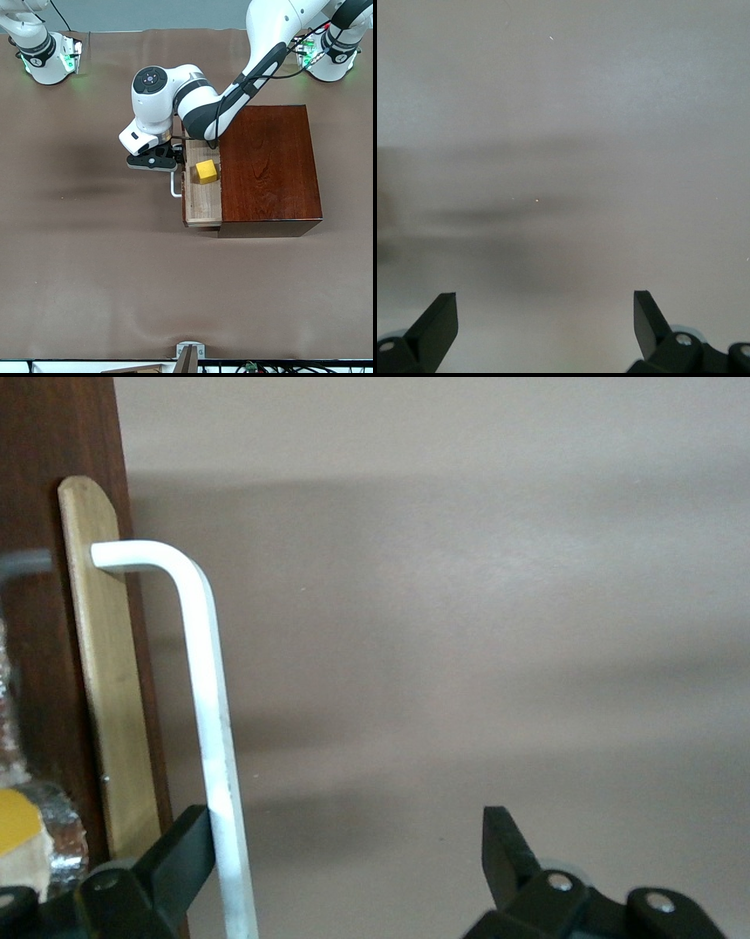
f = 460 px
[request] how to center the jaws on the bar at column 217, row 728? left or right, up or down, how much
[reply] 3.9 centimetres left / 4.4 centimetres up
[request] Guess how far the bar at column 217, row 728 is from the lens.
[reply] 13.9 centimetres
